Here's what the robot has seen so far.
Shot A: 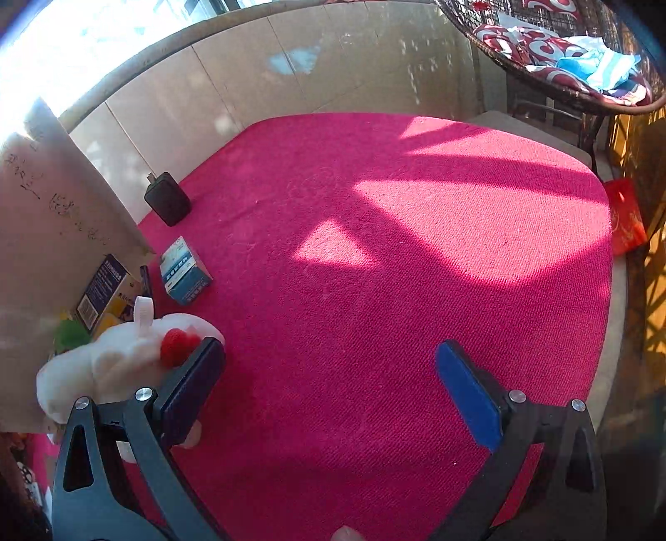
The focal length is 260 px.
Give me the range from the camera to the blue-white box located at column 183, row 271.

about 18.9 cm

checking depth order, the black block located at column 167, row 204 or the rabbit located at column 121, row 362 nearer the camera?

the rabbit

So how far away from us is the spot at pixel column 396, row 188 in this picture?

about 19.5 cm

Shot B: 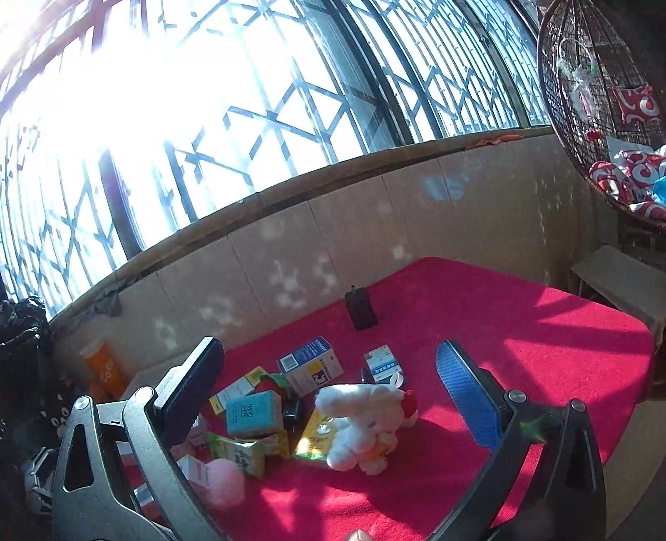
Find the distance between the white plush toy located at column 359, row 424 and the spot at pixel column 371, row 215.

about 50.4 cm

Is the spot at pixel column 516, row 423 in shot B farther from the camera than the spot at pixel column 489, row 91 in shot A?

no

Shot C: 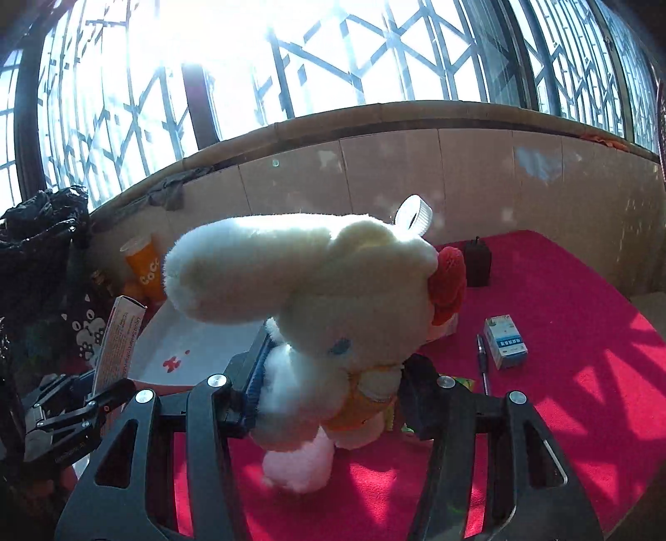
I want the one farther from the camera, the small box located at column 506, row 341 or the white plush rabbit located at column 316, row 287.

the small box

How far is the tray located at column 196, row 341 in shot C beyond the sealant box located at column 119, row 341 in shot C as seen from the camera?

about 23.5 cm

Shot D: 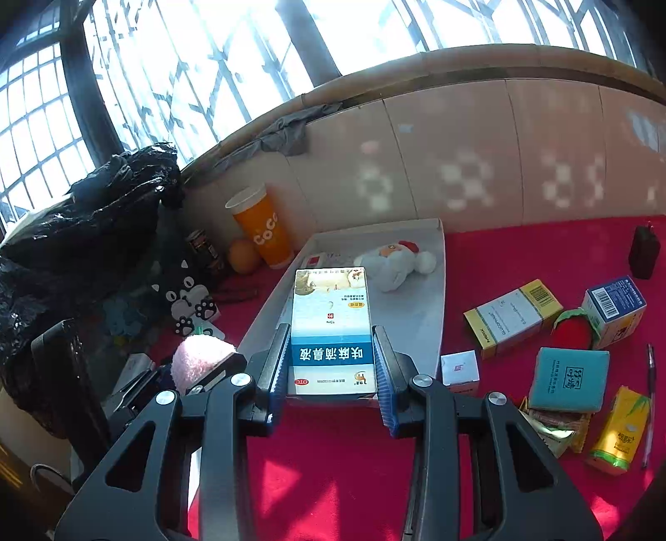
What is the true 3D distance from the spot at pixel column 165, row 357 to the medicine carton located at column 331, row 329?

about 47.3 cm

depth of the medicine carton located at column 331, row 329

about 11.1 cm

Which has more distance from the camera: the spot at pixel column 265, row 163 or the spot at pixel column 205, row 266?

the spot at pixel column 205, row 266

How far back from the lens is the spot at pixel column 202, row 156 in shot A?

about 43.8 cm

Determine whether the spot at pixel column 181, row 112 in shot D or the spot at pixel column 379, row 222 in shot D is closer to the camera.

the spot at pixel column 379, row 222 in shot D

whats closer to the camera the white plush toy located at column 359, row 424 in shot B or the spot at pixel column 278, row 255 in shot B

the white plush toy located at column 359, row 424 in shot B

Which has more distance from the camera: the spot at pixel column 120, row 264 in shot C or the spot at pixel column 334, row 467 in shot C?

the spot at pixel column 120, row 264 in shot C

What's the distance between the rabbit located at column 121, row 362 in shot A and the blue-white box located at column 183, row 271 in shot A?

about 11.1 cm

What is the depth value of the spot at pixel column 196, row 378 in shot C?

about 32.0 cm

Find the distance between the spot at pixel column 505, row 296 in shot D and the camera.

about 24.9 cm

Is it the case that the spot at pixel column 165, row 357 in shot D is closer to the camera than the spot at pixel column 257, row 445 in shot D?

no

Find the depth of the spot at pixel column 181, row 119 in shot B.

about 60.9 cm

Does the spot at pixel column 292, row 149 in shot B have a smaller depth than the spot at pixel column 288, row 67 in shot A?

no

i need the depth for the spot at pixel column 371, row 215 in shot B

about 61.4 cm

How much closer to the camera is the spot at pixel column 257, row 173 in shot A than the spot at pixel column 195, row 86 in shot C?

15.0 cm

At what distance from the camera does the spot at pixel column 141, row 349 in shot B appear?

about 51.4 cm

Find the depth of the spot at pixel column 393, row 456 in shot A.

about 9.2 cm

